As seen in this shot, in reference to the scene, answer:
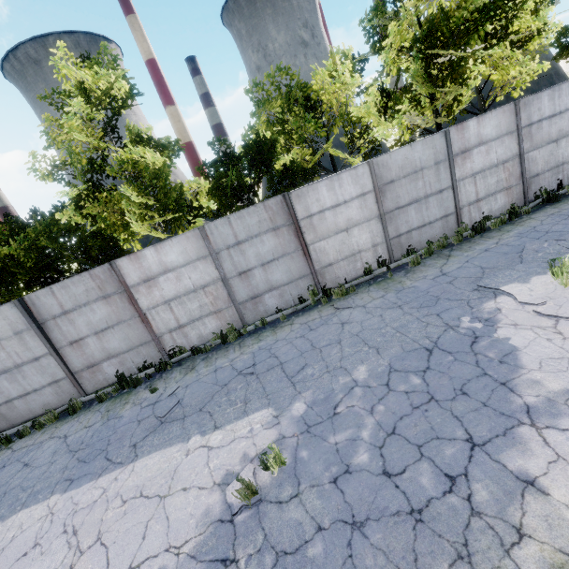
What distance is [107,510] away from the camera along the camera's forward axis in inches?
213

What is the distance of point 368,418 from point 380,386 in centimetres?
78

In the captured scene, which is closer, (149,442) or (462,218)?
(149,442)

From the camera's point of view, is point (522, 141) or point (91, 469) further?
point (522, 141)

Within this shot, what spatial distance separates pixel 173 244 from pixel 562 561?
9832 millimetres

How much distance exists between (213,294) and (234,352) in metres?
2.13

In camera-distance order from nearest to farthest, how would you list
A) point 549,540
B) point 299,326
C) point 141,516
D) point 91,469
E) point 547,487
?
point 549,540 → point 547,487 → point 141,516 → point 91,469 → point 299,326

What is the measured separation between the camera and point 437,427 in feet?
15.1

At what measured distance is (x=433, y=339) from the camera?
6.46 metres

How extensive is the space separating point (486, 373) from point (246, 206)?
1152 centimetres

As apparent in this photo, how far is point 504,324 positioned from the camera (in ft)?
20.0

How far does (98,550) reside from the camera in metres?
4.76

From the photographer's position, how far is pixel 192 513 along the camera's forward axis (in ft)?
15.6

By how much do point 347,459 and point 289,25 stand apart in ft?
284

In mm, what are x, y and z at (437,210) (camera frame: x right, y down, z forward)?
(5509, -2673, 10774)

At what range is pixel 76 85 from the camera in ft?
31.9

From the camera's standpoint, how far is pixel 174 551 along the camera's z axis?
4.31 m

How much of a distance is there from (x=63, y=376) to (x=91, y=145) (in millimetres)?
7793

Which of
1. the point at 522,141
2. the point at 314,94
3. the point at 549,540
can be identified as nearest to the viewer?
the point at 549,540

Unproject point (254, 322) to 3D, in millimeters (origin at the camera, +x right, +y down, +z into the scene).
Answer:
(-1071, 1341, 10558)

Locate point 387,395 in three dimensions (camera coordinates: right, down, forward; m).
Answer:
(1.90, 2.04, 5.52)

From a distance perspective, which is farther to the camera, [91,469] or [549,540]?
[91,469]

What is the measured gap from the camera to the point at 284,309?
1035cm
